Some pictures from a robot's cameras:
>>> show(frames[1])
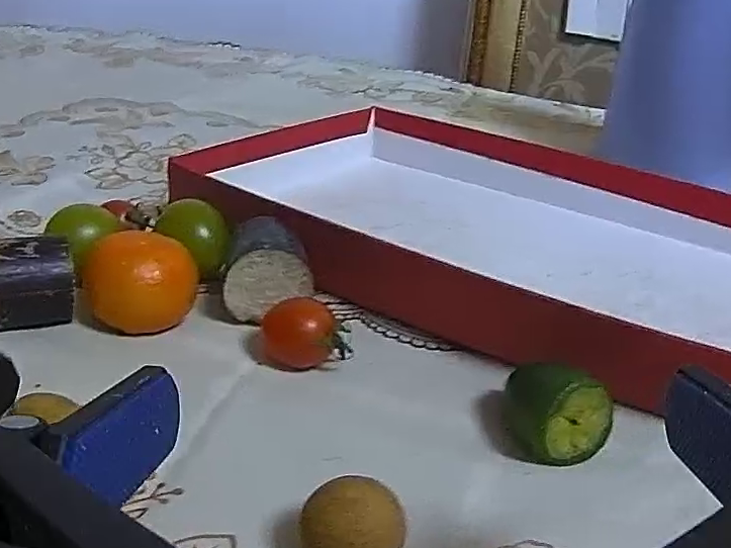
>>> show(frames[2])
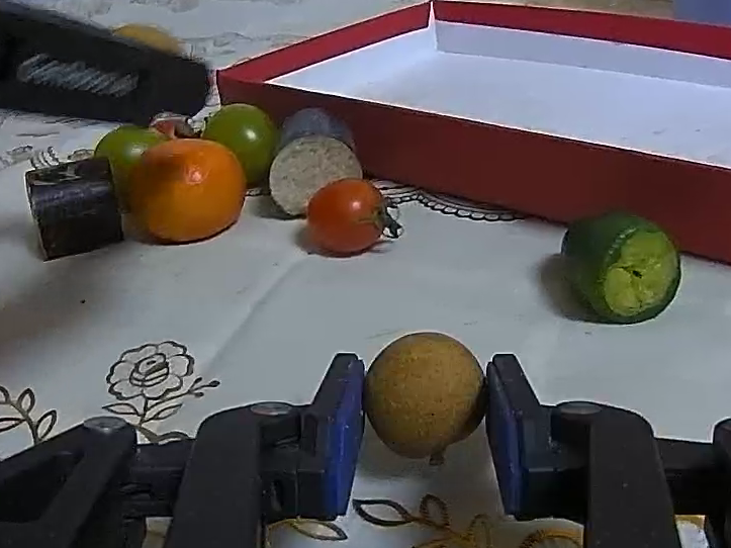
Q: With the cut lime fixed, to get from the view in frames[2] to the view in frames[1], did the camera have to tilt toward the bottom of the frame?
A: no
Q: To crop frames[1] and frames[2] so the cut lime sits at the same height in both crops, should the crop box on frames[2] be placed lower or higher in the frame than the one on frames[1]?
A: higher
